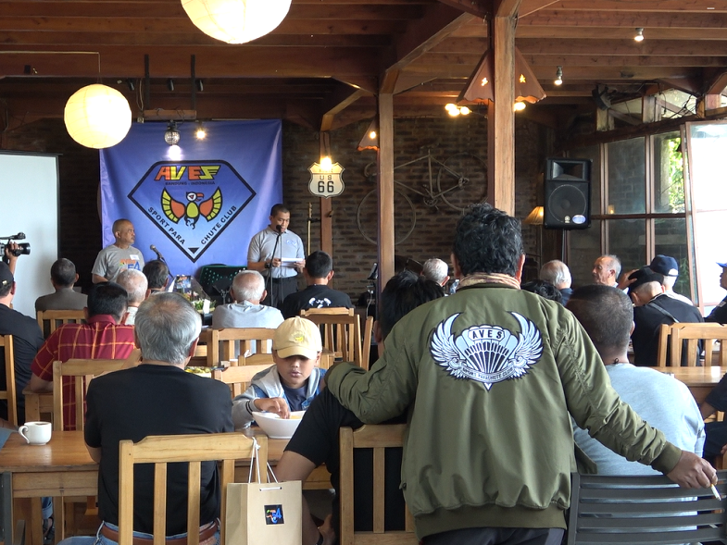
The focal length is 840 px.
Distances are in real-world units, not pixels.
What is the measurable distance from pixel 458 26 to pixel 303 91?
4179 millimetres

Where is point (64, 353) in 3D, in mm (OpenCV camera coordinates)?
(-1263, 340, 3549)

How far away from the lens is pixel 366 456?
211 centimetres

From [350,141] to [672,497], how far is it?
971cm

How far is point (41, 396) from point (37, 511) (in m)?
0.67

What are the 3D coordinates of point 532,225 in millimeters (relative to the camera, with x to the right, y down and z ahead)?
(2338, -652, 11582)

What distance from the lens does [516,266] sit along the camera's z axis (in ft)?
6.86

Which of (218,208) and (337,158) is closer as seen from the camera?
(218,208)

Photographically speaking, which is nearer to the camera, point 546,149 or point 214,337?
point 214,337

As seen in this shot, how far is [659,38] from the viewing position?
7.45 metres

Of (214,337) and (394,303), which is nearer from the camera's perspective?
(394,303)

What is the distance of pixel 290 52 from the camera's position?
770 cm

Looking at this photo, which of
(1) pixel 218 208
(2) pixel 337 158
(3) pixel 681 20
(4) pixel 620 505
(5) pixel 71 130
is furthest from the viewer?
(2) pixel 337 158

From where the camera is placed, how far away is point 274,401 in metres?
2.69

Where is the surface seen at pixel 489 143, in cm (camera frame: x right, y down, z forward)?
(81, -83, 539)

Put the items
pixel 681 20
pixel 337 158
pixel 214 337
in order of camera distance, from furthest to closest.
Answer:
pixel 337 158, pixel 681 20, pixel 214 337

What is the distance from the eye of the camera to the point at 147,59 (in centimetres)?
743

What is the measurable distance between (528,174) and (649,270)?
638 centimetres

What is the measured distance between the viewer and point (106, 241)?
362 inches

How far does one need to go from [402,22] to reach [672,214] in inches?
166

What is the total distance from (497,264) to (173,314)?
93 cm

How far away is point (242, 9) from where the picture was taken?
3497 mm

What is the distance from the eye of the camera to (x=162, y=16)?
6518 mm
